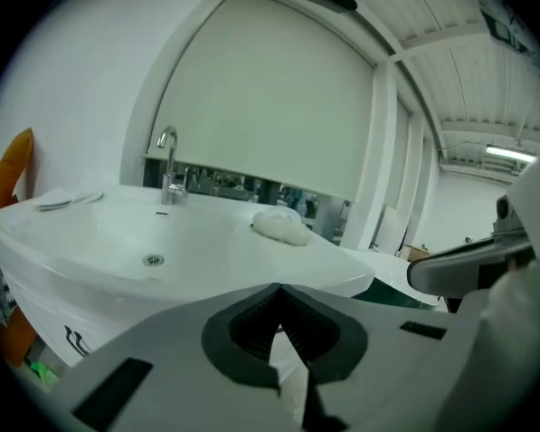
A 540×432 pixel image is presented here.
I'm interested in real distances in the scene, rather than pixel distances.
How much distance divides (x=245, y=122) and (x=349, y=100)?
0.975m

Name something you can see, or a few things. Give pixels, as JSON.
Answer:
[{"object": "chrome faucet", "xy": [168, 163]}]

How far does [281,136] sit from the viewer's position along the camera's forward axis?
30.97 inches

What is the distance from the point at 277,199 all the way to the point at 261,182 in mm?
150

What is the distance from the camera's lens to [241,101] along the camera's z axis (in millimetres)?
652

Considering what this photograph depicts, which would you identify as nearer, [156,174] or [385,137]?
[156,174]

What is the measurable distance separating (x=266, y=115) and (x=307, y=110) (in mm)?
314

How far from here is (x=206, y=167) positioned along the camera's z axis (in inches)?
27.20

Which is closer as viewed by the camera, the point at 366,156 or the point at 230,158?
the point at 230,158

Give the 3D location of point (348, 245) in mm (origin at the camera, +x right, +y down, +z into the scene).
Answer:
(726, 277, 1127)

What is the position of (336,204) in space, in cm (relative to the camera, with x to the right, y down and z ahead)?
(58.2, -10.5, 110.4)

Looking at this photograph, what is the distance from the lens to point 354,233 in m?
1.095

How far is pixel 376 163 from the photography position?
0.944m

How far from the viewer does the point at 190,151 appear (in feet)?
2.094

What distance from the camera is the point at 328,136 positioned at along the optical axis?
2.937ft

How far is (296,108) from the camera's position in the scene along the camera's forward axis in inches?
30.05

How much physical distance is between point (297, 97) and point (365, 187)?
3.002 ft
